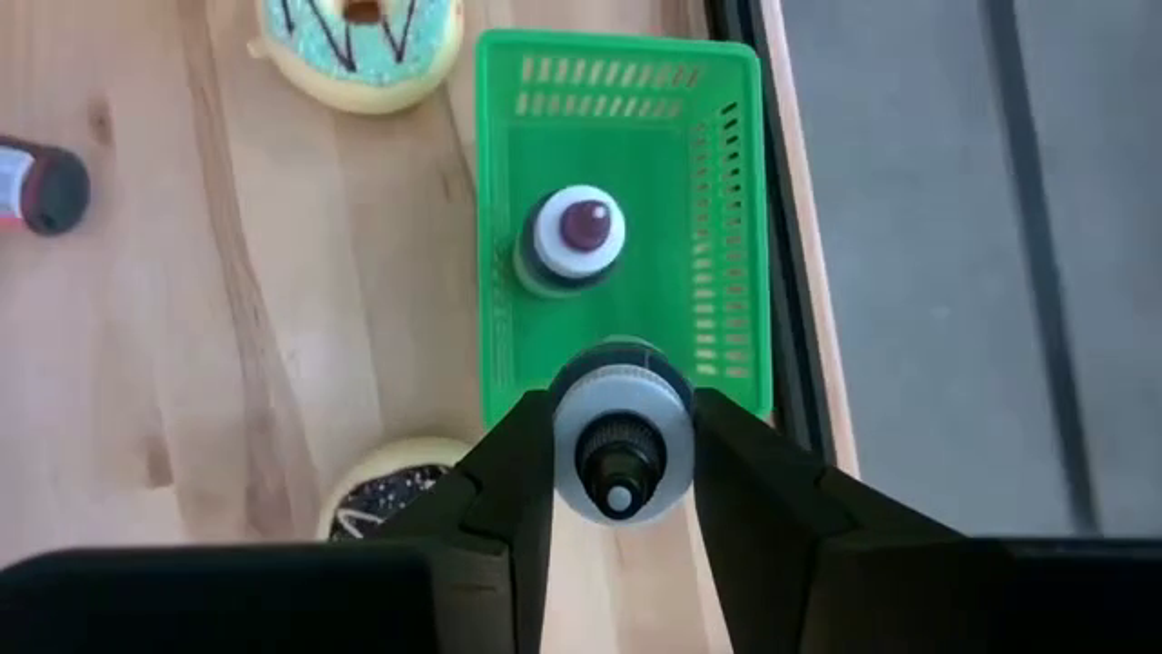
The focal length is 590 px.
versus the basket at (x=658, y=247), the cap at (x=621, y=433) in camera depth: closer
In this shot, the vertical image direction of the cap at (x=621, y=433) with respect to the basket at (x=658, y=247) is down.
